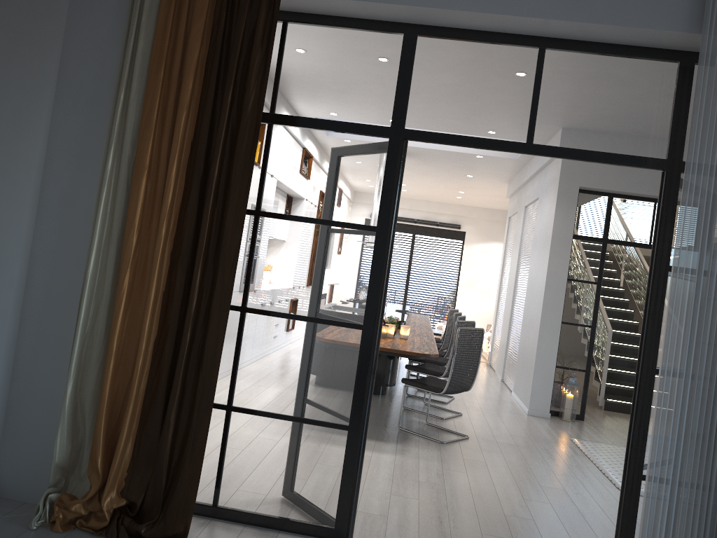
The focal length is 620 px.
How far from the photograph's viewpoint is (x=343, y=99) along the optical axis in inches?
129

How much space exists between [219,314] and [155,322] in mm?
367

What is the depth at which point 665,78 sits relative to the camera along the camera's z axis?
3.12 m

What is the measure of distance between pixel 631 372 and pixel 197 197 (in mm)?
7613

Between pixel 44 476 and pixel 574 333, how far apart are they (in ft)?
19.4

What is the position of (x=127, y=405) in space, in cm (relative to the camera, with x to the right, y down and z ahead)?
(-109, 72, 292)

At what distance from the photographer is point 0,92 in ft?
9.19

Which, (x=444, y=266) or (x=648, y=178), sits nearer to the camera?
(x=648, y=178)

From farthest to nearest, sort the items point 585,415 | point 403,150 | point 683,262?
point 585,415 → point 403,150 → point 683,262

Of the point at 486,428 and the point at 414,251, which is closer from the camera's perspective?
the point at 486,428

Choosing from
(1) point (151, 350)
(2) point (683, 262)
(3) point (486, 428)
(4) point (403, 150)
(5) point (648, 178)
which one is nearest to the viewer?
(2) point (683, 262)

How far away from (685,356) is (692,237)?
1.78ft

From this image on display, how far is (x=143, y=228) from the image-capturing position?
3.05 m

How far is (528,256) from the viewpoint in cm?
874

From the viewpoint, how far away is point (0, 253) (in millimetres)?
2950

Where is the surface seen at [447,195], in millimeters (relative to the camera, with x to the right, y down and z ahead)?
(2055, -1310, 14286)

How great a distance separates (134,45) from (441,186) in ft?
33.9

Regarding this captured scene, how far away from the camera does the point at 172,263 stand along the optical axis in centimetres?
302

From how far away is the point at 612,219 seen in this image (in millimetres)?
7349

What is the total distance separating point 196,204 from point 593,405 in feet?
23.3

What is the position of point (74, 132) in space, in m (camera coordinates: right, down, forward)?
(-1.45, -0.62, 3.18)

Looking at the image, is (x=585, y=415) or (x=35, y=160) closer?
(x=35, y=160)

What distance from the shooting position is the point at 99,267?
3.06 metres
